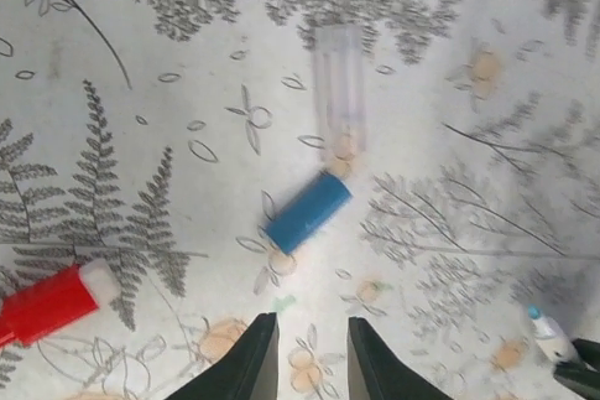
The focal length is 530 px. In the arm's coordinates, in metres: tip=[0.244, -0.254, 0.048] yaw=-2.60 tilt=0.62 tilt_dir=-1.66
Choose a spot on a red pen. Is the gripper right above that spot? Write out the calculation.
Red pen: at (71, 294)
Going straight down, the gripper lands at: (267, 268)
Error right in the picture ≈ -0.063 m
Error up in the picture ≈ 0.006 m (measured parallel to the ground, though from here the point appears below the landing spot)
Picture right, in the arm's axes = (cos(yaw), sin(yaw)) = (cos(-2.60), sin(-2.60)) = (-0.857, -0.516)
Picture up, in the arm's axes = (-sin(yaw), cos(yaw)) = (0.516, -0.857)
Move = error right × picture right + error up × picture up = -0.063 × (-0.857, -0.516) + 0.006 × (0.516, -0.857) = (0.057, 0.027) m
New position = tip + move = (0.244, -0.254) + (0.057, 0.027) = (0.301, -0.227) m
Distance to move = √(0.057² + 0.027²) = 0.063 m
Lined up (within 0.02 m)? 0.063 ≥ 0.02, so no
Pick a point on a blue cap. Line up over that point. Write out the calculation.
Blue cap: at (311, 209)
Going straight down, the gripper lands at: (267, 268)
Error right in the picture ≈ 0.014 m
Error up in the picture ≈ 0.021 m
Picture right, in the arm's axes = (cos(yaw), sin(yaw)) = (cos(-2.60), sin(-2.60)) = (-0.857, -0.516)
Picture up, in the arm's axes = (-sin(yaw), cos(yaw)) = (0.516, -0.857)
Move = error right × picture right + error up × picture up = 0.014 × (-0.857, -0.516) + 0.021 × (0.516, -0.857) = (-0.001, -0.025) m
New position = tip + move = (0.244, -0.254) + (-0.001, -0.025) = (0.243, -0.279) m
Distance to move = √((-0.001)² + (-0.025)²) = 0.025 m
Lined up to begin with (within 0.02 m)? 0.025 ≥ 0.02, so no
